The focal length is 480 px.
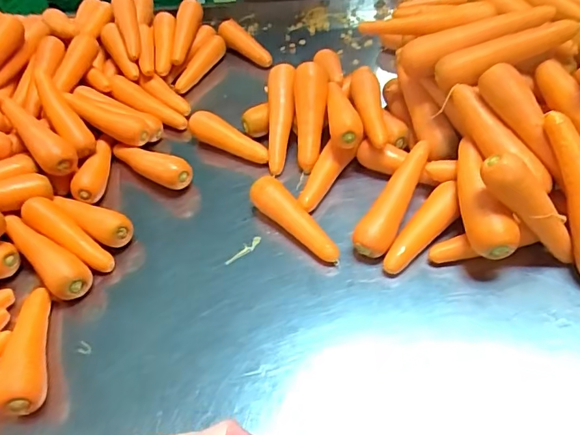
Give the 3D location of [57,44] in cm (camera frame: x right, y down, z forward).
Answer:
(-44.9, -33.4, 93.5)

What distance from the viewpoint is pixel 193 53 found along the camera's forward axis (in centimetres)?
107.1

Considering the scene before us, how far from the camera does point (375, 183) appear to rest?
2.289 ft

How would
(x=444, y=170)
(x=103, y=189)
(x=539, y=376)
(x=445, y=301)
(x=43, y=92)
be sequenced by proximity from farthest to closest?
(x=43, y=92)
(x=103, y=189)
(x=444, y=170)
(x=445, y=301)
(x=539, y=376)

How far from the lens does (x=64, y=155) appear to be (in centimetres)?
71.3

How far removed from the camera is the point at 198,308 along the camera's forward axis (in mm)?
576

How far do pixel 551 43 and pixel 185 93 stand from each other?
0.68 meters

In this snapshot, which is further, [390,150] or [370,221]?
[390,150]

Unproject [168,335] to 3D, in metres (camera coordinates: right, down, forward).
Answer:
(-0.139, 0.134, 0.552)

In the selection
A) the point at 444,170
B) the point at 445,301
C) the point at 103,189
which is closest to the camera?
the point at 445,301

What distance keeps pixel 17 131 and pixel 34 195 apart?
0.562ft

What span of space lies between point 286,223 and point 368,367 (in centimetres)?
22.4

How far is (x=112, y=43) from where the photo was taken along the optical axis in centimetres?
104.0

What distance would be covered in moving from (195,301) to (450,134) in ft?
1.38

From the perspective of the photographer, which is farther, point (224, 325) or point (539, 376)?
point (224, 325)

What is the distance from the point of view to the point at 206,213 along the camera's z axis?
718 millimetres

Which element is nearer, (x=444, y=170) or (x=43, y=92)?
(x=444, y=170)

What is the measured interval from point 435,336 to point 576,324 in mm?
150

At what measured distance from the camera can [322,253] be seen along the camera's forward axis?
23.85 inches

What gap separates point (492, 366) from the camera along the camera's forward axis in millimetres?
484

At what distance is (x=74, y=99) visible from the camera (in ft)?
2.82

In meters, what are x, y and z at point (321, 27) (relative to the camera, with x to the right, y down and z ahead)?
(0.078, -0.460, 1.166)

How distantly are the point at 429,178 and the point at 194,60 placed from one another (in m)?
0.62
